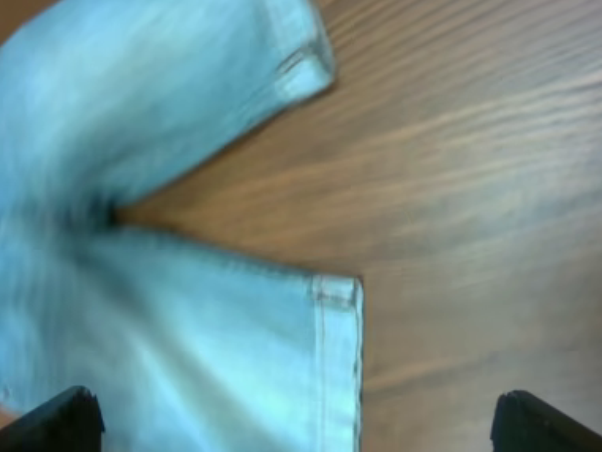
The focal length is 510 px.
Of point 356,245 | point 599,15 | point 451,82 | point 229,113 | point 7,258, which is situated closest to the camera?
point 599,15

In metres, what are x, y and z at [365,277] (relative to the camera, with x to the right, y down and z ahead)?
(0.048, 0.038, 0.381)

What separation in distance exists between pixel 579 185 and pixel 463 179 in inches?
2.70

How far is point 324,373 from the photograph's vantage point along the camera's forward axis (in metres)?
0.40

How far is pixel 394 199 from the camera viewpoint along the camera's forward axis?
36.8 centimetres

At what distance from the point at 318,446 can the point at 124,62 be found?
0.39 metres

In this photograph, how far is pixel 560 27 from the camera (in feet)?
1.02

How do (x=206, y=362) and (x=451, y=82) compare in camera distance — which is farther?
(x=206, y=362)

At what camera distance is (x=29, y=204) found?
564 mm

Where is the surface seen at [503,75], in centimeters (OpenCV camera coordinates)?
(13.0, -9.7, 32.9)

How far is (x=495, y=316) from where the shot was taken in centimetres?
33.8

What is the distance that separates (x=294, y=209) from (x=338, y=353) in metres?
0.12

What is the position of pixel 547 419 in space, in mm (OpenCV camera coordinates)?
(38, 29, 78)

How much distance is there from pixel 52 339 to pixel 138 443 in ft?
0.48

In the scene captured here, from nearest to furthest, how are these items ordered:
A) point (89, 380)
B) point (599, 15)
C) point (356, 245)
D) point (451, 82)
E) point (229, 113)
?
point (599, 15)
point (451, 82)
point (356, 245)
point (229, 113)
point (89, 380)

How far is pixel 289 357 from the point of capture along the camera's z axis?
1.362ft

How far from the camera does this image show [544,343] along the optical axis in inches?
12.77

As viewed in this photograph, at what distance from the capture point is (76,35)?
1.696ft

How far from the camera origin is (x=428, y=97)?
35.3cm

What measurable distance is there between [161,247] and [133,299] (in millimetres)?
62

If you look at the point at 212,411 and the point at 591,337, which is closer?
the point at 591,337

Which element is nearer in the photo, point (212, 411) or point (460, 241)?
point (460, 241)

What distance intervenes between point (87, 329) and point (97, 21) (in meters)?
0.31
